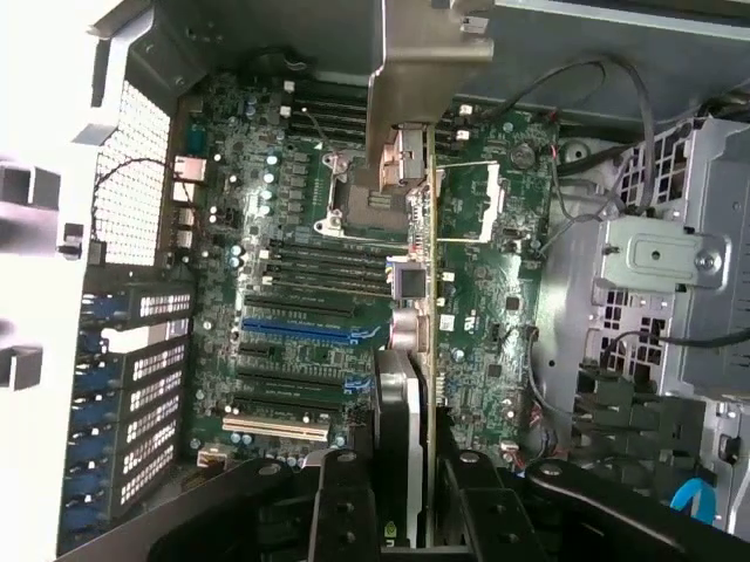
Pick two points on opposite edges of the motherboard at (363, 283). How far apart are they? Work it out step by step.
Real size ≈ 29.5 cm
Edges: (184, 266), (535, 300)
Size in the image = √((535 − 184)² + (300 − 266)²) = 353 px
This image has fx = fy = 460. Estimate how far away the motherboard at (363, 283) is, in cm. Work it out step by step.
Depth = focal length × real size / size in the image = 460 × 29.5 / 353 = 38.4 cm
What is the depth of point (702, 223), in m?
0.315
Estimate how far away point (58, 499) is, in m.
0.235
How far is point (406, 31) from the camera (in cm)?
9.9
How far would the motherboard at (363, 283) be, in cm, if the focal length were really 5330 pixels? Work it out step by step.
Depth = focal length × real size / size in the image = 5330 × 29.5 / 353 = 445.4 cm
